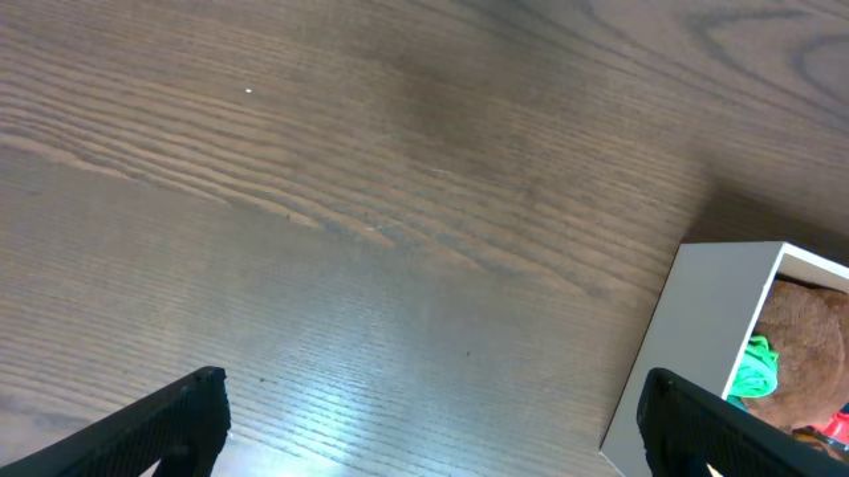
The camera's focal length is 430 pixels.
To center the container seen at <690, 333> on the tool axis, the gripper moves 18.9 centimetres to the right and 12.3 centimetres down.
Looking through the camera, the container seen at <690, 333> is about 30.7 centimetres away.
